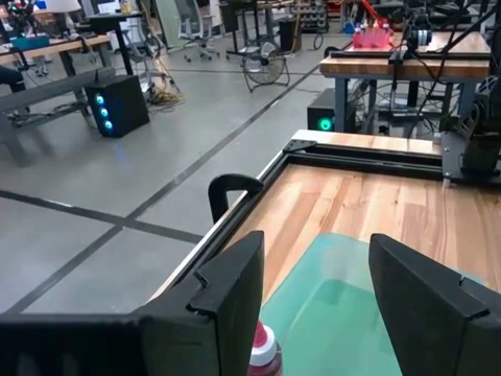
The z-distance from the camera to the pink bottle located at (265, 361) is 26.2 cm.
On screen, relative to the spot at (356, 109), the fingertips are lower.
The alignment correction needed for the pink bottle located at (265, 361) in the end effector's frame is 3.1 cm to the left and 15.8 cm down.
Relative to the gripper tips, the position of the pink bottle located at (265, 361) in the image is lower.
